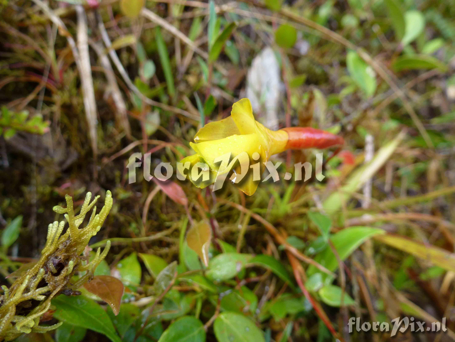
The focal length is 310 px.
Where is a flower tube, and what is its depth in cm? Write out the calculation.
Position in the image: (246, 146)
Edge pixels: (181, 161), (340, 137)
Apparent span = √((340 - 181)² + (161 - 137)²) = 161 px
Physical span ≈ 3.7 cm
Depth = focal length × physical span / apparent span = 310 × 3.7 / 161 = 7.1 cm
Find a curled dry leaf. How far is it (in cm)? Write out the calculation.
Position in the image: (200, 240)
Edge pixels: (198, 223), (205, 266)
Apparent span = √((205 - 198)² + (266 - 223)²) = 44 px
Physical span ≈ 1.3 cm
Depth = focal length × physical span / apparent span = 310 × 1.3 / 44 = 9.2 cm
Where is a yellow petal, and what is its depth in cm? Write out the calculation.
Position in the image: (217, 130)
Edge pixels: (194, 137), (235, 125)
Apparent span = √((235 - 194)² + (137 - 125)²) = 43 px
Physical span ≈ 1.1 cm
Depth = focal length × physical span / apparent span = 310 × 1.1 / 43 = 7.9 cm
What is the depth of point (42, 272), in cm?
6.9
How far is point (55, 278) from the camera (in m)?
0.071
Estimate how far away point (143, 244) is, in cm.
12.3
